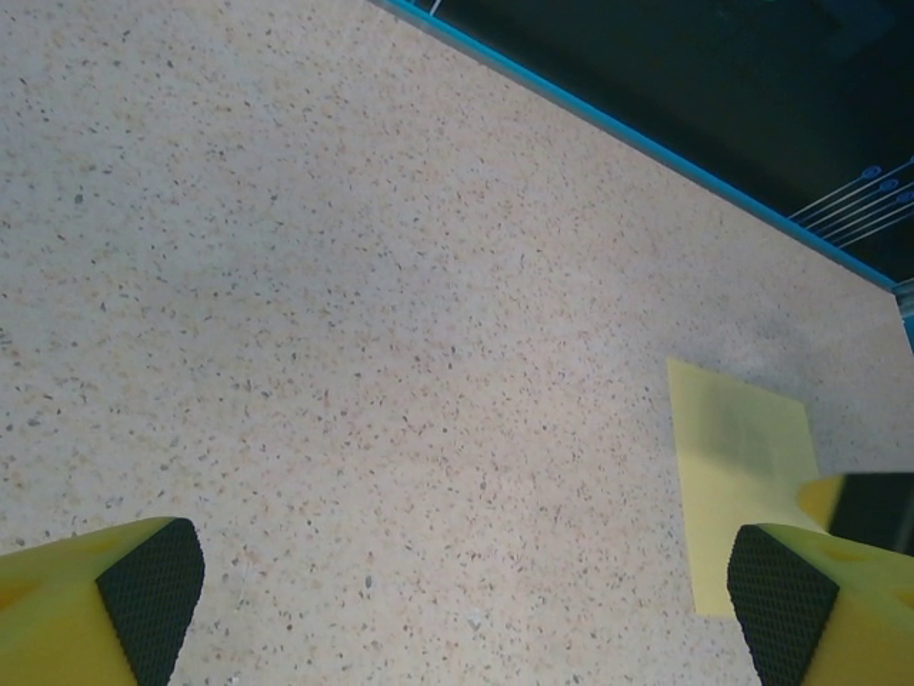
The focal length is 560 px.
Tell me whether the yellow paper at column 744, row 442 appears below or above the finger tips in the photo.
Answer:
In the photo, the yellow paper at column 744, row 442 is above the finger tips.
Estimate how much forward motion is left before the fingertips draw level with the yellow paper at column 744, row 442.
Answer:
About 31.2 cm, forward only.
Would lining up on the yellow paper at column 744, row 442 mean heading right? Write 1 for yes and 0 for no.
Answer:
1
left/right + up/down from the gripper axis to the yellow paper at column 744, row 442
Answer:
The gripper should go 23.5 cm to the right and 21.3 cm down.
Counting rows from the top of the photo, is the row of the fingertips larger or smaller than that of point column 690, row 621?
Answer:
The row number is smaller for the fingertips.
